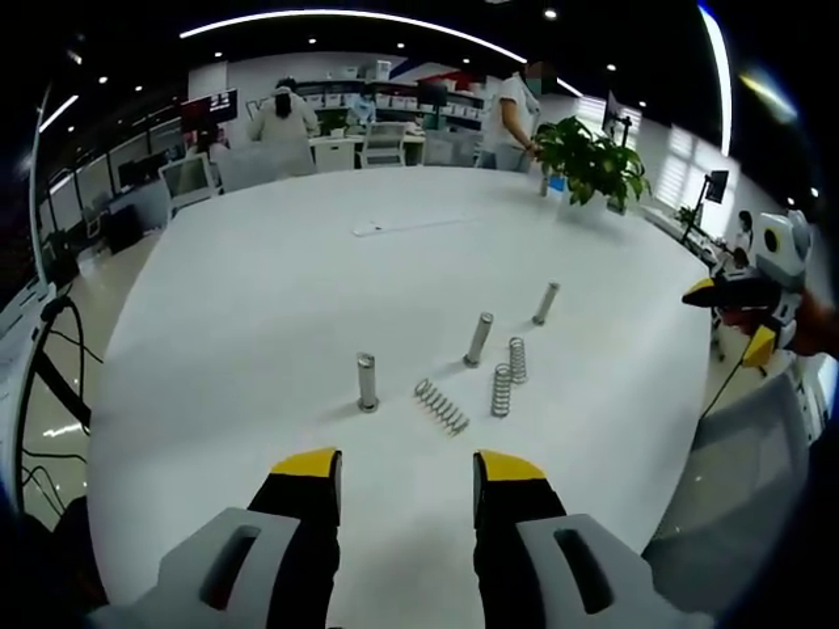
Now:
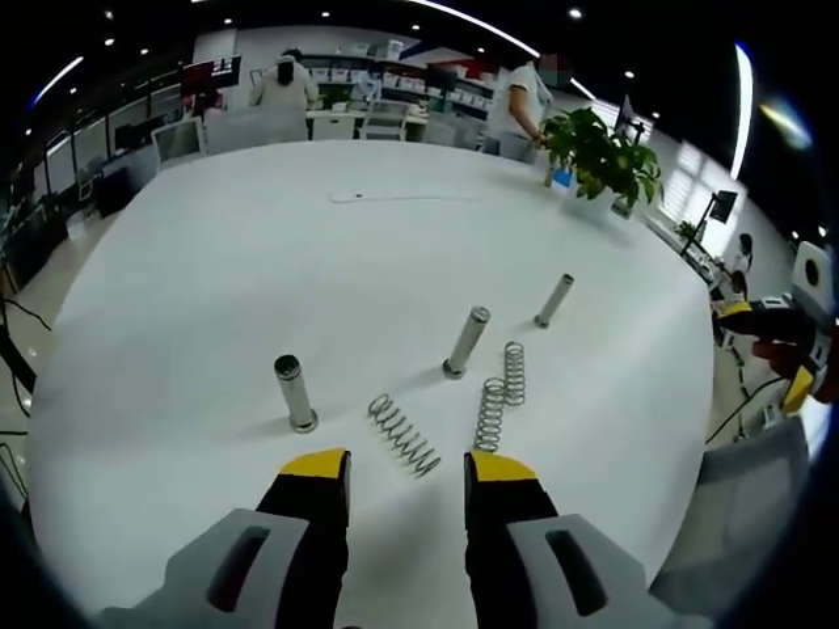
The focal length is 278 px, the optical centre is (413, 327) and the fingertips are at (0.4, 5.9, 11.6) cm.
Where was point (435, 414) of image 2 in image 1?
[462, 392]
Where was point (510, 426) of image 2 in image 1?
[517, 398]
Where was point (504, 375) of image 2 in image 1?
[509, 361]
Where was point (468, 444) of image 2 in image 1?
[486, 412]
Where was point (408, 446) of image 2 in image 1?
[446, 414]
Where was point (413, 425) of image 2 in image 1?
[447, 398]
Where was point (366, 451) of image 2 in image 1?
[415, 420]
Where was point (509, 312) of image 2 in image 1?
[511, 313]
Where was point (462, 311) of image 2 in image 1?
[474, 317]
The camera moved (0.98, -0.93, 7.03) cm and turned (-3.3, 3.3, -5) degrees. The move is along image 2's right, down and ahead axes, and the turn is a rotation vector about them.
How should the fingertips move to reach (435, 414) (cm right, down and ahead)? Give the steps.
Match in image 1: (462, 392)
Lens distortion: small
Without the rotation = (462, 392) rotated by (3.3, -3.3, 5) degrees = (440, 378)
Shift in y = 378 − 414 = -36 px
Pixels from centre = 378 − 327 = 51 px
Depth = (focal length × move down − pixels from centre × move ahead) ÷ shift = (278 × (-0.93) − 51 × 7.03) ÷ (-36) = (-258.54 − 358.53) ÷ (-36) = -617.07 ÷ (-36) = 17.1 cm
Right of the camera ≈ 1.4 cm
Down from the camera ≈ 5.6 cm
Offset = (right, down, depth) − fingertips = (1.4, 5.6, 17.1) − (0.4, 5.9, 11.6) = (1.0, -0.3, 5.5) cm
Between the fingers? no
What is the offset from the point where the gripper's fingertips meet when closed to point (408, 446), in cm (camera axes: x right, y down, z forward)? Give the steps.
Match in image 1: (446, 414)
Lens distortion: small
Without the rotation = (446, 414) rotated by (3.3, -3.3, 5) degrees = (423, 398)
Shift in y = 398 − 446 = -48 px
Pixels from centre = 398 − 327 = 71 px
Depth = (focal length × move down − pixels from centre × move ahead) ÷ shift = (278 × (-0.93) − 71 × 7.03) ÷ (-48) = (-258.54 − 499.13) ÷ (-48) = -757.67 ÷ (-48) = 15.8 cm
Right of the camera ≈ -0.3 cm
Down from the camera ≈ 7.2 cm
Offset = (right, down, depth) − fingertips = (-0.3, 7.2, 15.8) − (0.4, 5.9, 11.6) = (-0.7, 1.3, 4.2) cm
Between the fingers? no
